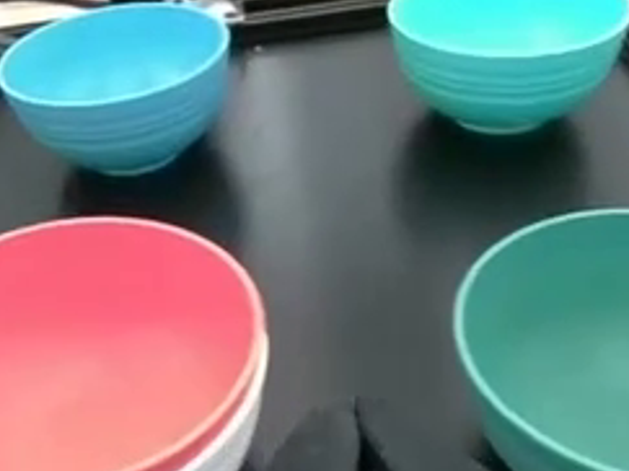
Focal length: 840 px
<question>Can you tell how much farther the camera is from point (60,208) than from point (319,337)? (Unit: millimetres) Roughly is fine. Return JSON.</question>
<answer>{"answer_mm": 116}</answer>
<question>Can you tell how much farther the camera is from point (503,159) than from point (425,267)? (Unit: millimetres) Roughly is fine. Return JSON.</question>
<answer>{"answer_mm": 85}</answer>
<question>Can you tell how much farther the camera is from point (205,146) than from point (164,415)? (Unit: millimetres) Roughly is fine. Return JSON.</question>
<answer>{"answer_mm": 246}</answer>
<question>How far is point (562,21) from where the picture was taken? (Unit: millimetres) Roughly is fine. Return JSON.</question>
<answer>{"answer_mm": 603}</answer>
